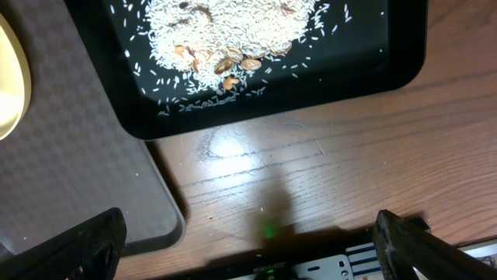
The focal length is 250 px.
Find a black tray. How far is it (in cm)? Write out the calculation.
Position in the image: (404, 62)
Endpoints: (95, 70), (419, 70)
Size in pixels = 419 - 95 = 324 px
Real size: about 27.9 cm
Depth = focal length * real size / size in pixels = 250 * 27.9 / 324 = 21.5 cm
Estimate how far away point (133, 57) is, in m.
0.249
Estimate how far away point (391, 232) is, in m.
0.084
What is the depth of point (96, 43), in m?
0.223
